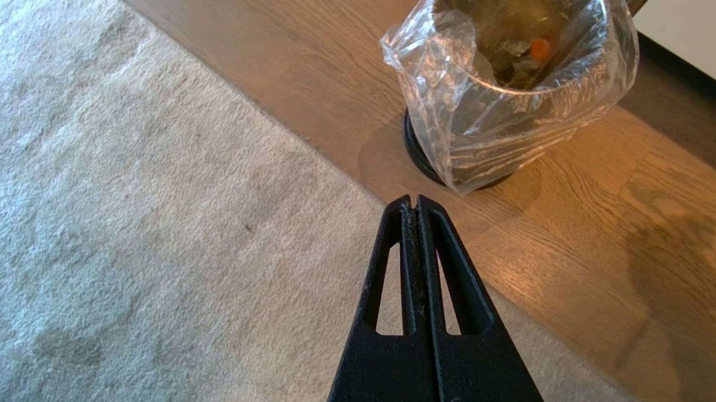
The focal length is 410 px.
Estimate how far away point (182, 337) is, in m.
0.694
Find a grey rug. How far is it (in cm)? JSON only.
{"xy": [175, 231], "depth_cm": 73.0}
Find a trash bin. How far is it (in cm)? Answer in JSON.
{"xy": [516, 68], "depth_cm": 62.9}
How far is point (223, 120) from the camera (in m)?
0.772
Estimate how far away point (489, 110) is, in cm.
44.8
